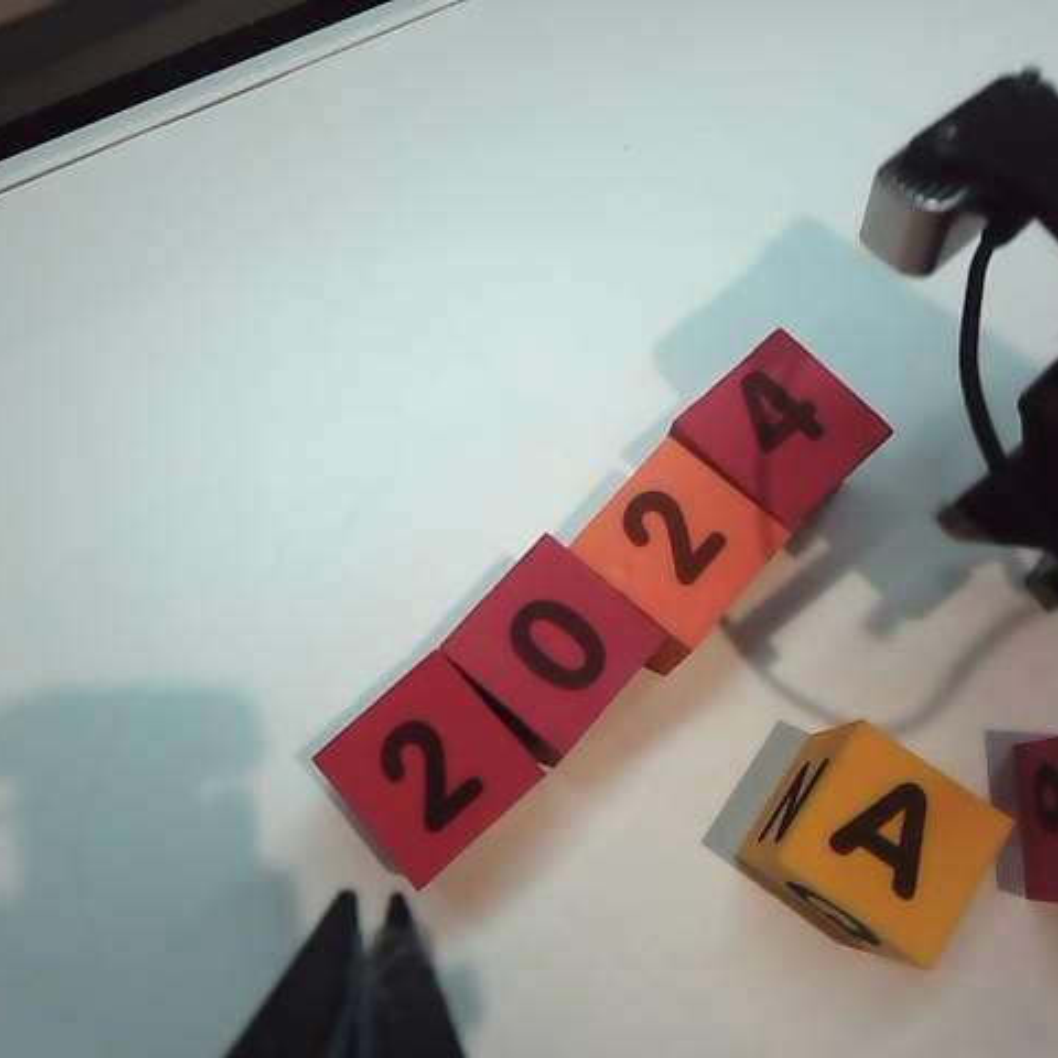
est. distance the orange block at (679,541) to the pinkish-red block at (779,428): 49 mm.
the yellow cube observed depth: 289 mm.
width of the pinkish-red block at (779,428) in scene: 49 mm.
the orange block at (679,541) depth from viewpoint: 314 mm.
